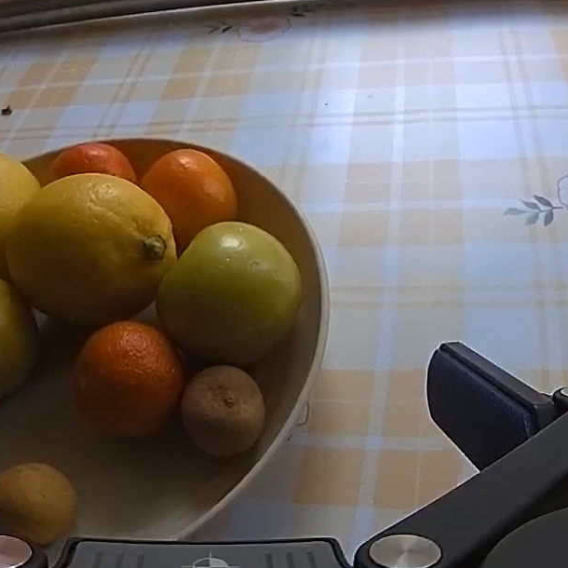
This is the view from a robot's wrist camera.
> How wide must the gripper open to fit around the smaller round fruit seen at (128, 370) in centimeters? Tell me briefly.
Best guess: 3.4 centimetres.
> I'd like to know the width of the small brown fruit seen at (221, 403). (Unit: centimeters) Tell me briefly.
Maybe 2.4 centimetres.
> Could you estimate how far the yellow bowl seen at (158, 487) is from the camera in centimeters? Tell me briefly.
Close to 20.4 centimetres.
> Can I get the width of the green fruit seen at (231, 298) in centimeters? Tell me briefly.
Close to 4.1 centimetres.
